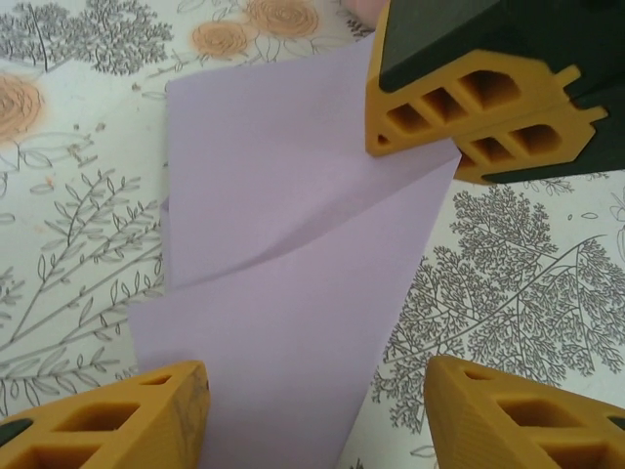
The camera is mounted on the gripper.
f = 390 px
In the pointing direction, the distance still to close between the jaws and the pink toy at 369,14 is 16.3 cm.
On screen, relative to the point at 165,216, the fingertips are lower.
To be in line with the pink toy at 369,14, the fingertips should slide 2.9 cm to the right.
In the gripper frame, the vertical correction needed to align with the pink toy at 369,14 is 9.1 cm up.
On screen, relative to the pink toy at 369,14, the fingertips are lower.
